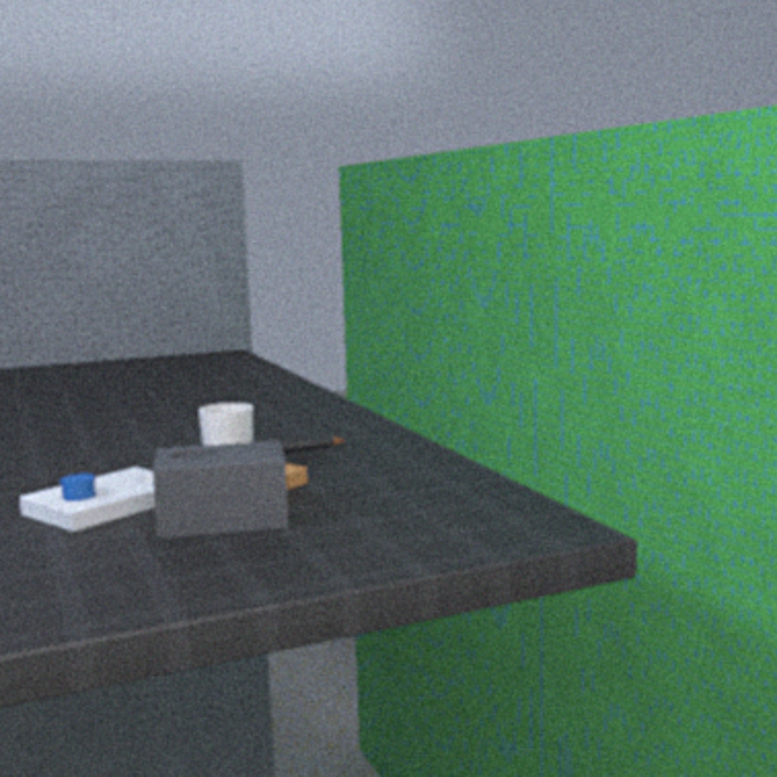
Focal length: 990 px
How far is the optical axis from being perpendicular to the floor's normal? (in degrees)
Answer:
10
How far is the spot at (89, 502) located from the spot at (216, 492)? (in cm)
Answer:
11
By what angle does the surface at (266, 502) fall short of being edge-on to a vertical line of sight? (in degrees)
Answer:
0
